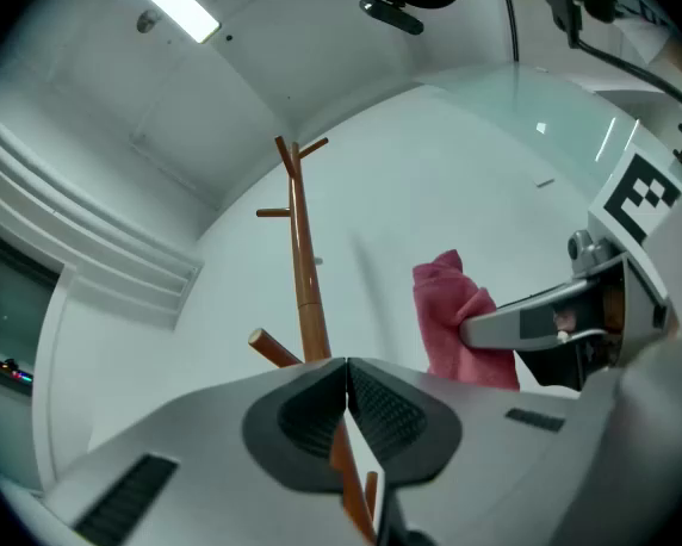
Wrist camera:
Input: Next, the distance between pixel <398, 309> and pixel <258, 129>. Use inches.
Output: The distance is about 90.9 inches.
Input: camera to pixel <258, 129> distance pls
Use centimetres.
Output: 158.5 centimetres.
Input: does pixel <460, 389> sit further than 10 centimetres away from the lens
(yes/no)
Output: no
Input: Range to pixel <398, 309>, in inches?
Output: About 16.7 inches.
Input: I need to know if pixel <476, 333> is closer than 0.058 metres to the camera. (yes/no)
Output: no
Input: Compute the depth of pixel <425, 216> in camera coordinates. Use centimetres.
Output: Somewhere near 48.5 centimetres.
